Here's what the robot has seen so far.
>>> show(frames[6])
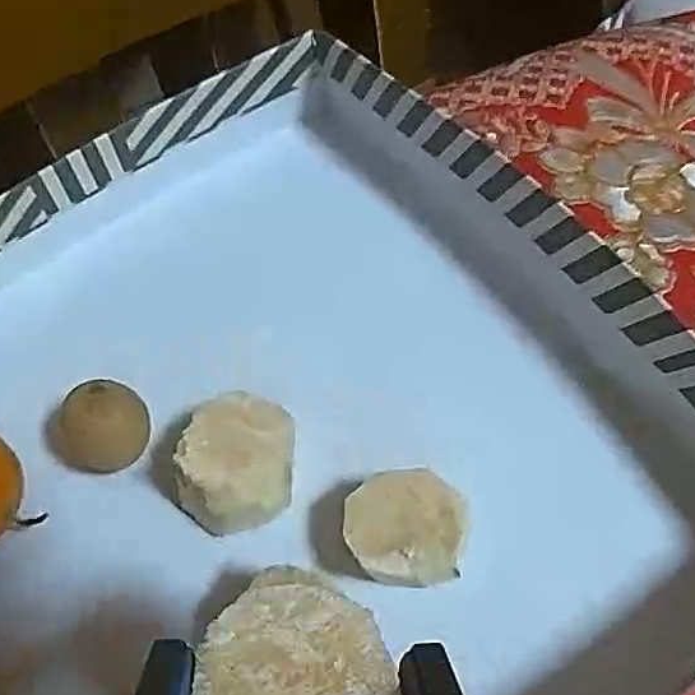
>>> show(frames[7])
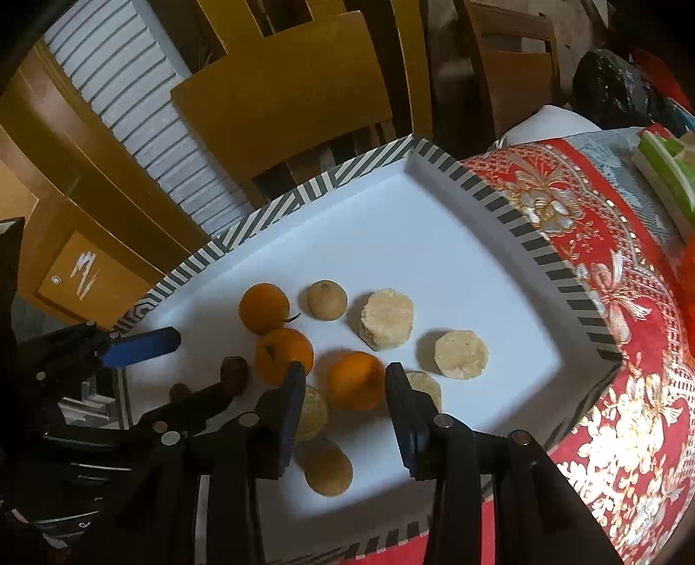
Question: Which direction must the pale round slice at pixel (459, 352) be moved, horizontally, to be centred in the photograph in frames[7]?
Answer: Left

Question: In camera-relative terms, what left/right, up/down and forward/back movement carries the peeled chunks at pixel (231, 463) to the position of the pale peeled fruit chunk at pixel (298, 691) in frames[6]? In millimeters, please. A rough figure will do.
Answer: Right 16 millimetres, down 33 millimetres and back 82 millimetres

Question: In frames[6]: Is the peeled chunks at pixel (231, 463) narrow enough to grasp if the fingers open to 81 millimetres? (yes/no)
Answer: Yes

